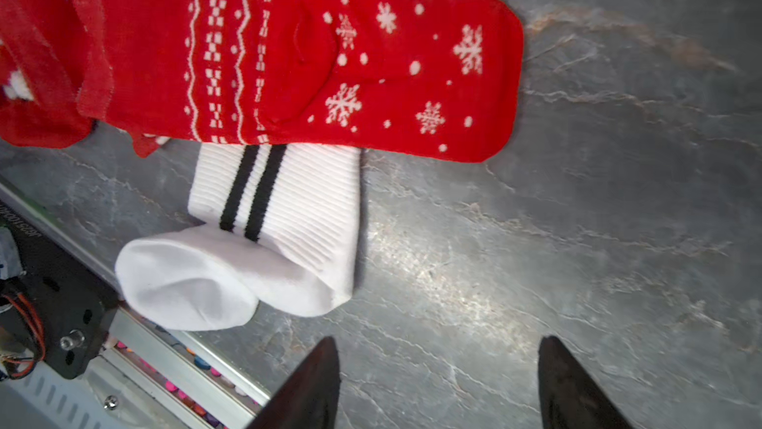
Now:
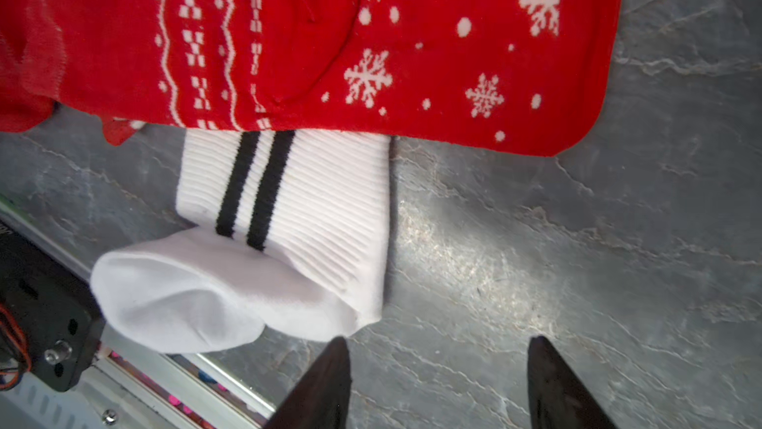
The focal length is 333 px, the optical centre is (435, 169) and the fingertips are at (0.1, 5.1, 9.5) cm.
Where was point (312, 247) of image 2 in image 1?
[297, 237]
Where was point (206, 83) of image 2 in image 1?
[220, 108]
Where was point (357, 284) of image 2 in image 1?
[332, 265]
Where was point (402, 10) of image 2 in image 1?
[369, 55]
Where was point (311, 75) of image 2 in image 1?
[300, 102]
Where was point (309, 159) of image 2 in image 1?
[297, 166]
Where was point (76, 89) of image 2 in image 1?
[119, 112]
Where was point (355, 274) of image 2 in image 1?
[330, 257]
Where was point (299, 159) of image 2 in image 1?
[289, 166]
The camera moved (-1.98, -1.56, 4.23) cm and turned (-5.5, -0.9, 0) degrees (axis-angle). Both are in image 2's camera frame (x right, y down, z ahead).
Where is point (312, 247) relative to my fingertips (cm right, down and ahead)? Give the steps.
In image 1: (297, 237)
Lens distortion: small
With the camera's turn undone = (297, 237) rotated by (5.5, 0.9, 0) degrees = (305, 204)
Shift in y = 204 - 247 = -43 px
Pixels from centre = 204 - 169 = 35 px
Depth = (focal length * move down - pixels from centre * move ahead) / shift = (333 * (-1.56) - 35 * 4.23) / (-43) = (-519.48 - 148.05) / (-43) = -667.53 / (-43) = 15.5 cm
Right of the camera ~ -5.8 cm
Down from the camera ~ 3.4 cm
Offset = (right, down, depth) - fingertips = (-5.8, 3.4, 15.5) - (0.1, 5.1, 9.5) = (-5.9, -1.7, 6.0) cm
Would closing now pinch that exact spot? no
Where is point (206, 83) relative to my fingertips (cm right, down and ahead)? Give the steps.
In image 1: (220, 108)
Lens distortion: small
With the camera's turn undone = (220, 108) rotated by (5.5, 0.9, 0) degrees = (223, 75)
Shift in x = 223 - 206 = 17 px
Pixels from centre = 223 - 435 = -212 px
Depth = (focal length * move right - pixels from centre * move ahead) / shift = (333 * (-1.98) - (-212) * 4.23) / 17 = (-659.34 - (-896.76)) / 17 = 237.42 / 17 = 14.0 cm
Right of the camera ~ -9.7 cm
Down from the camera ~ -3.4 cm
Offset = (right, down, depth) - fingertips = (-9.7, -3.4, 14.0) - (0.1, 5.1, 9.5) = (-9.8, -8.5, 4.5) cm
Would closing now pinch that exact spot? no
